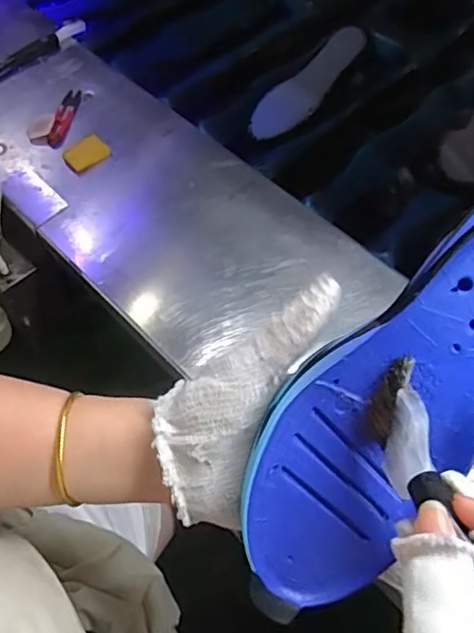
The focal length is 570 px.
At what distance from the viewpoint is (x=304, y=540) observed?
299mm

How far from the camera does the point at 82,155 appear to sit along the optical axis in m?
0.67

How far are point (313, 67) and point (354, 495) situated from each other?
0.65 m

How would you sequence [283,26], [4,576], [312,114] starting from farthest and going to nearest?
[283,26], [312,114], [4,576]

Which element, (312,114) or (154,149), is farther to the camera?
(312,114)

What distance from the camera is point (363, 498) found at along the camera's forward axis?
0.30 m

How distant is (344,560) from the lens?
0.975 ft

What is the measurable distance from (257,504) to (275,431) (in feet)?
0.12

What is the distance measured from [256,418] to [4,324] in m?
0.50

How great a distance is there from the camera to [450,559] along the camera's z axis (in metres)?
0.21

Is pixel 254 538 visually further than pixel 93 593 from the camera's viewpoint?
No

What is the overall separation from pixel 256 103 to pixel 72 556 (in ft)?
2.00

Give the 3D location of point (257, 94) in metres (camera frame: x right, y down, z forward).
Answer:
(0.029, -0.319, 0.796)

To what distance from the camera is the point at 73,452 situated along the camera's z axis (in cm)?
31.9

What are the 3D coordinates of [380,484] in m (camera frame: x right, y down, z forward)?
(0.071, 0.082, 0.297)

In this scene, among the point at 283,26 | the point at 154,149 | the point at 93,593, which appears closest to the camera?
the point at 93,593

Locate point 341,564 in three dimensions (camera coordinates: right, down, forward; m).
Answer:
(0.051, 0.120, 0.297)

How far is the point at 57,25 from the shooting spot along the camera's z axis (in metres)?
0.79

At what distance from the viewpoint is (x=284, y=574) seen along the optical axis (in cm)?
29.5

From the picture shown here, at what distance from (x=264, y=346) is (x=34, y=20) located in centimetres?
76.8

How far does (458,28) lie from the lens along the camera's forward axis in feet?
2.88

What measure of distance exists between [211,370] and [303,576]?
0.359 ft
